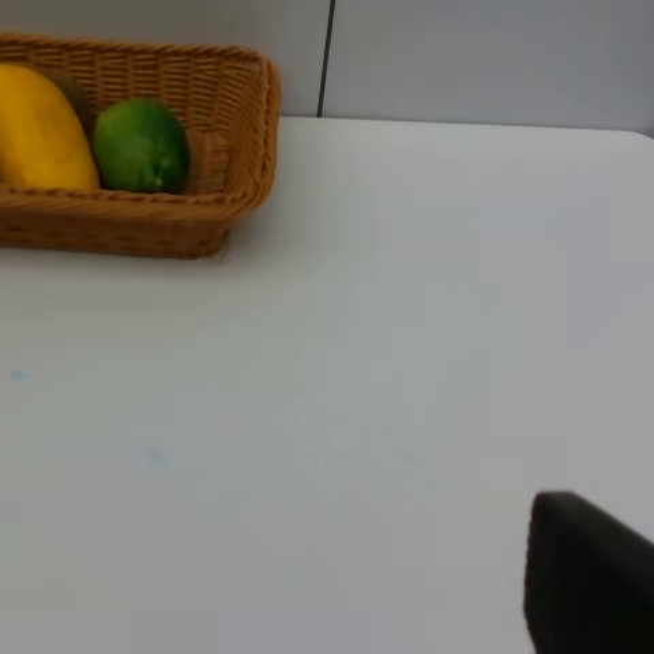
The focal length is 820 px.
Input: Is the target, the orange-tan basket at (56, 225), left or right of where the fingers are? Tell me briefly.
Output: Left, judging by the image.
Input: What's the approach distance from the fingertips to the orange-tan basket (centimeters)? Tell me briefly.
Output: Still 40.2 centimetres.
